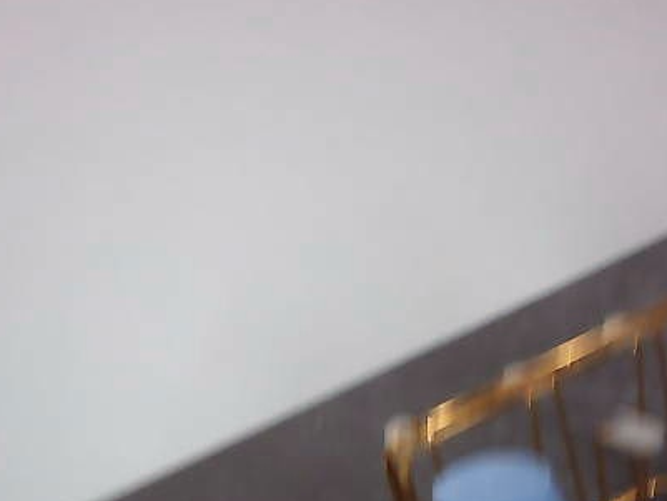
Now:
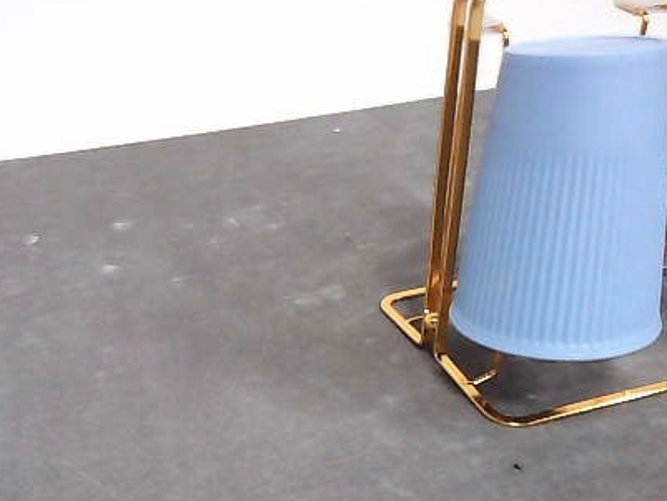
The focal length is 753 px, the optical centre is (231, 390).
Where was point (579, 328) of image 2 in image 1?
out of view
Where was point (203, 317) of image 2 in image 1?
out of view
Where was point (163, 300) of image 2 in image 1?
out of view
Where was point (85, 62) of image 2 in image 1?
[100, 432]
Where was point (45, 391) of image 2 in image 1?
out of view
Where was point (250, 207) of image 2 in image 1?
out of view
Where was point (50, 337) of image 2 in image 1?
out of view
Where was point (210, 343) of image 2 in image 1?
out of view
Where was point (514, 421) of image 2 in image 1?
out of view
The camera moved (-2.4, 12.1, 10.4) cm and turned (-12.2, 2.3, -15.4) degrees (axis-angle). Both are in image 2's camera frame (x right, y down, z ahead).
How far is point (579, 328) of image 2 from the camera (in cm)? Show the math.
In image 1: out of view, so can't triangulate
Estimated depth ≈ 28.5 cm
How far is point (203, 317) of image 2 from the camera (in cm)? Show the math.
In image 1: out of view, so can't triangulate
Estimated depth ≈ 42.5 cm
